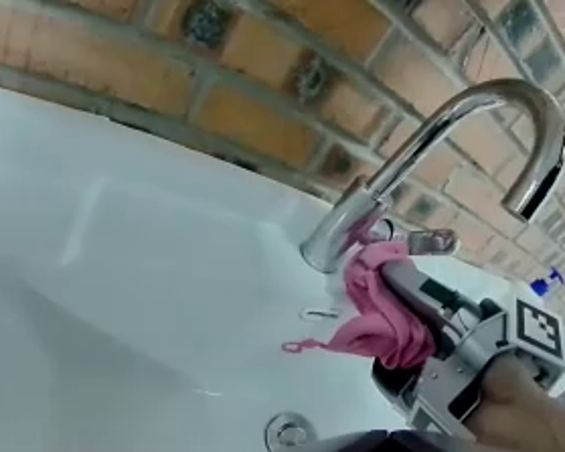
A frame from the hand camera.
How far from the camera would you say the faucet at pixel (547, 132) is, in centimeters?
13.2 centimeters.
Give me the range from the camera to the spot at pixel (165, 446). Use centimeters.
20.0 centimeters.
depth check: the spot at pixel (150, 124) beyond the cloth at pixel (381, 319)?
Yes.
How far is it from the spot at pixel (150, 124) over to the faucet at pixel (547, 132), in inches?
12.5 inches.
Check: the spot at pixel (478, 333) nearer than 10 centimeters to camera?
No.
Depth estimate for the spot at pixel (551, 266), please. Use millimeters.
521 millimeters.
